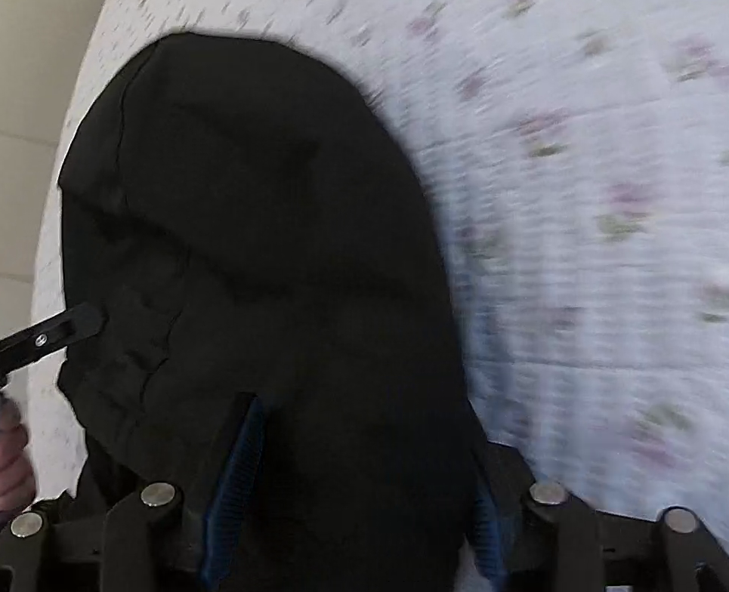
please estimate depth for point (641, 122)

Depth: 10.5 cm.

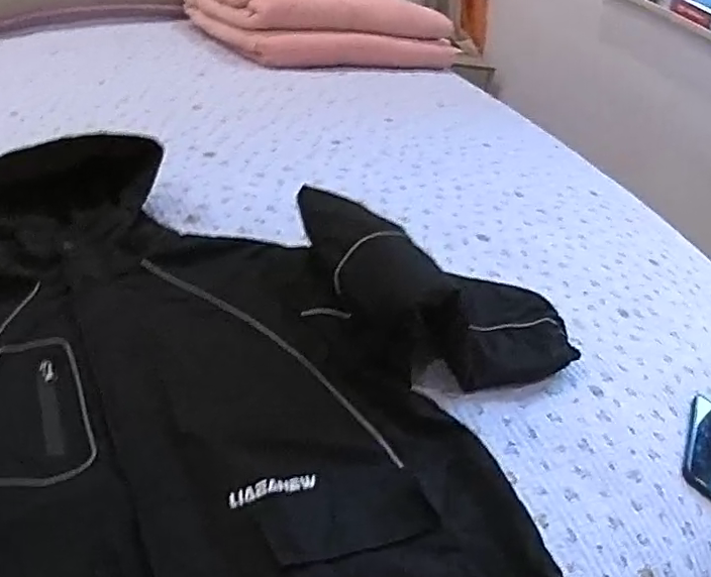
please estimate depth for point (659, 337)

Depth: 84.0 cm.

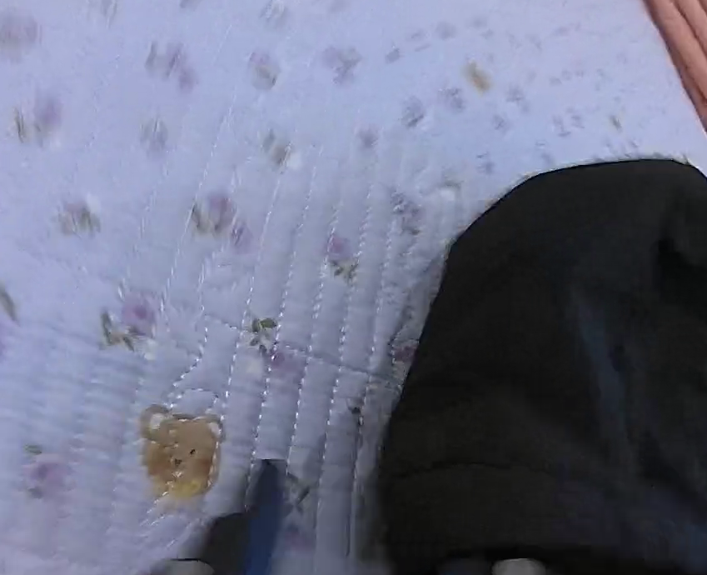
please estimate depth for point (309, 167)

Depth: 17.4 cm.

